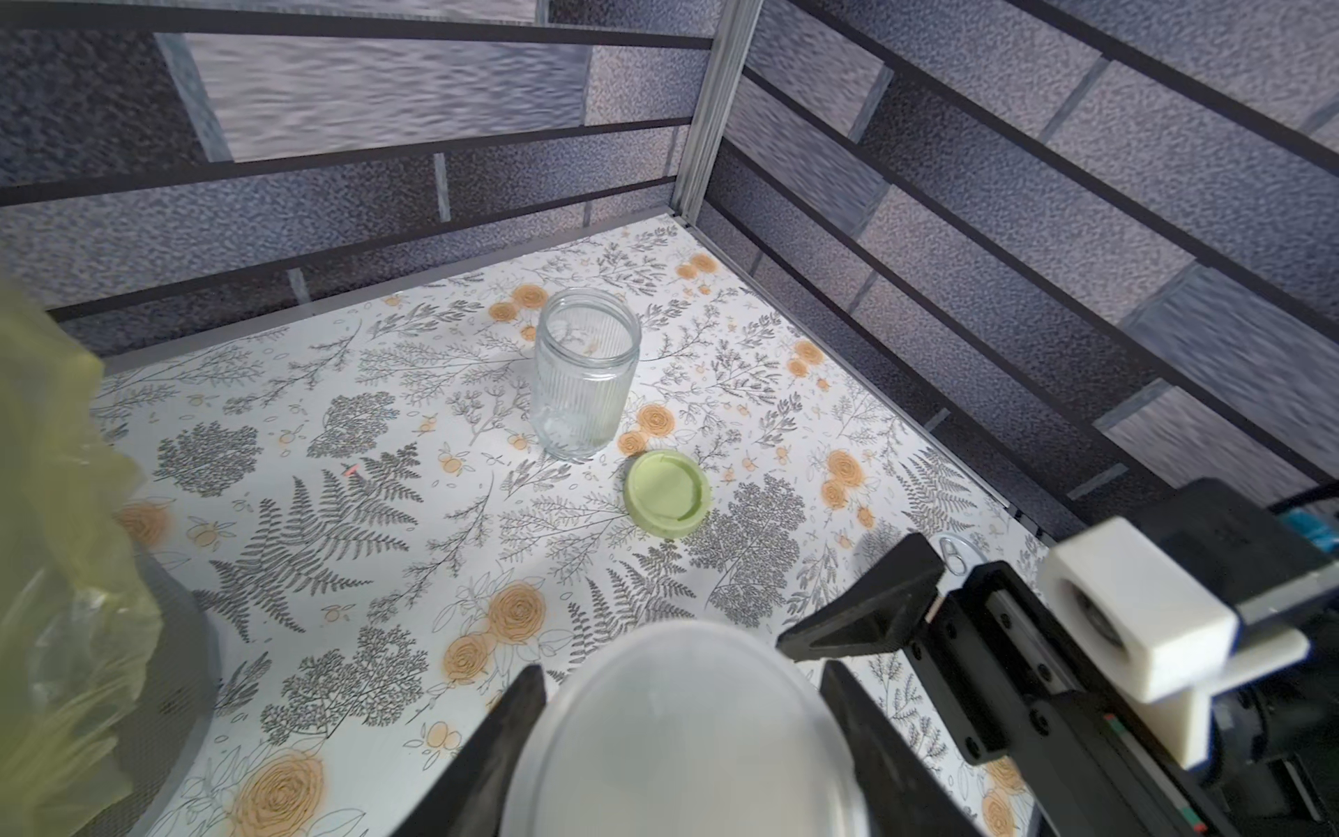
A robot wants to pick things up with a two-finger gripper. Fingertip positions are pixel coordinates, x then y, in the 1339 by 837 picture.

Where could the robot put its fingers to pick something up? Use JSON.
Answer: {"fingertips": [[527, 350], [639, 377]]}

